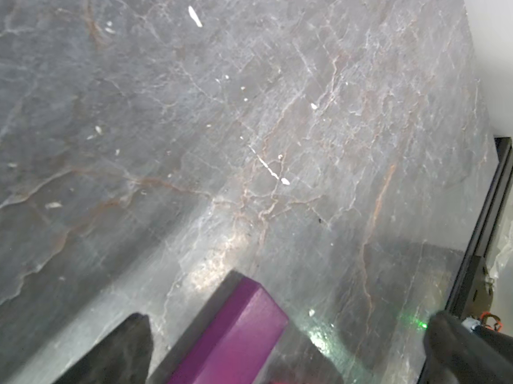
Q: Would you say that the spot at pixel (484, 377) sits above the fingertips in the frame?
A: No.
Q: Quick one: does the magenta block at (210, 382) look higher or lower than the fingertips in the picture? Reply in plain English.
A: In the picture, the magenta block at (210, 382) appears lower than the fingertips.
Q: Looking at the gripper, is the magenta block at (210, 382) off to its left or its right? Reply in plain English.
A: The lateral correction needed for the magenta block at (210, 382) is to the left.
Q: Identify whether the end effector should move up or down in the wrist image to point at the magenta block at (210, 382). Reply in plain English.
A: In image space, the end effector points at the magenta block at (210, 382) after moving down.
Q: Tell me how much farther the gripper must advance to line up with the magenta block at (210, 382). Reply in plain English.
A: The fingertips would come level with the magenta block at (210, 382) after a forward move of 0.8 centimetres.
